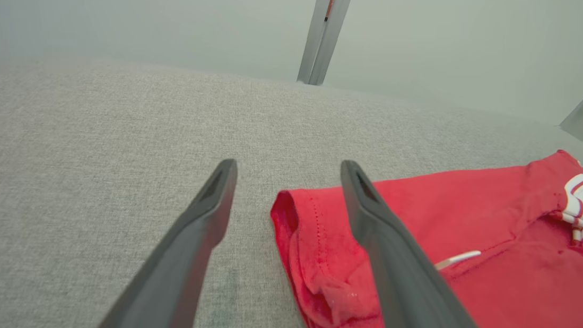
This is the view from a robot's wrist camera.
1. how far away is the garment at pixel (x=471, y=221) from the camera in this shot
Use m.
0.221 metres
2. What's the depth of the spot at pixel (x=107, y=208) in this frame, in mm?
164 millimetres
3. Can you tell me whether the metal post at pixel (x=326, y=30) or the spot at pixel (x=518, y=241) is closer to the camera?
The spot at pixel (x=518, y=241)
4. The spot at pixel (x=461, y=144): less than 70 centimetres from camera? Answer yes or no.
Yes
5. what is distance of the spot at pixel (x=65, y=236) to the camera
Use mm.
146 millimetres
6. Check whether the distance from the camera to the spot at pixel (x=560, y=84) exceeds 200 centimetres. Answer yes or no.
No
